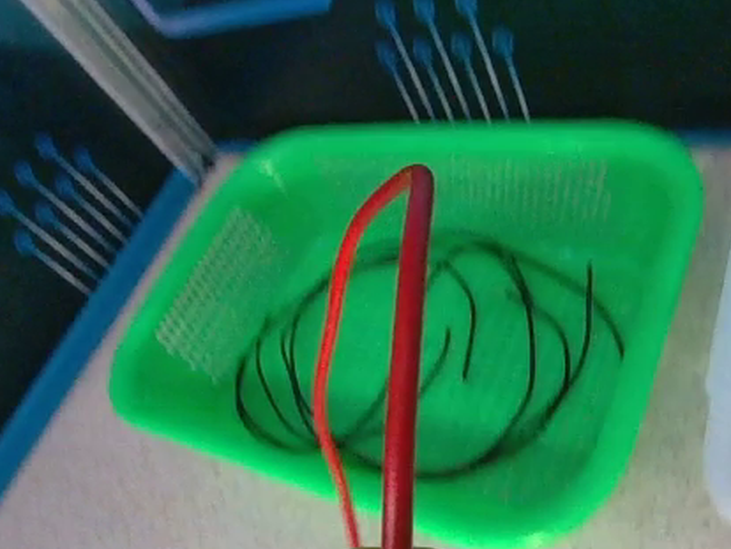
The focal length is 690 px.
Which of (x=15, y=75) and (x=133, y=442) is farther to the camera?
(x=15, y=75)

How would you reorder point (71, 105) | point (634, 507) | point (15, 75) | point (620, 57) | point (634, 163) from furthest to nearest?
1. point (71, 105)
2. point (15, 75)
3. point (620, 57)
4. point (634, 163)
5. point (634, 507)

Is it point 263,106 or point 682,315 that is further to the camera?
point 263,106

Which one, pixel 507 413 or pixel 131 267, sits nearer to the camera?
pixel 507 413

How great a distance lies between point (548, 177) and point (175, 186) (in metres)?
0.523

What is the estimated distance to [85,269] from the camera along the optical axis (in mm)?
765

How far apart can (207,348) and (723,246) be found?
386 millimetres

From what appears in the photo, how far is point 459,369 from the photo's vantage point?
18.70 inches

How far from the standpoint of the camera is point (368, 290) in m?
0.561

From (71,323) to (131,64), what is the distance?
0.939 feet

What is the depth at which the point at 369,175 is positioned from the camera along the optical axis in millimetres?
548

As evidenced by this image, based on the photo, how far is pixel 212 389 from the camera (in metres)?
0.556

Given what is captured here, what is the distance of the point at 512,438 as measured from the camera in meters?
0.425

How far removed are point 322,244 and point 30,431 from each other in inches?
13.63

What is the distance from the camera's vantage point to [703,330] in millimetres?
417

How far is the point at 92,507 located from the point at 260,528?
0.577 feet

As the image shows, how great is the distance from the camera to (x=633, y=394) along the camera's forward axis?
12.32 inches

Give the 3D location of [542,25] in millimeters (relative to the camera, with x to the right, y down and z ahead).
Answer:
(130, -182, 516)

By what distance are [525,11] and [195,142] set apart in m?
0.454

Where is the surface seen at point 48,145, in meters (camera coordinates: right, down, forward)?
(-0.322, -0.130, 0.723)

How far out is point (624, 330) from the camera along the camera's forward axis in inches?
17.11

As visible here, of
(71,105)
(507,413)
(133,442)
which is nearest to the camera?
(507,413)

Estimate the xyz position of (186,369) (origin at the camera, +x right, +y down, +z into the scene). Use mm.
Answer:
(-140, 75, 541)
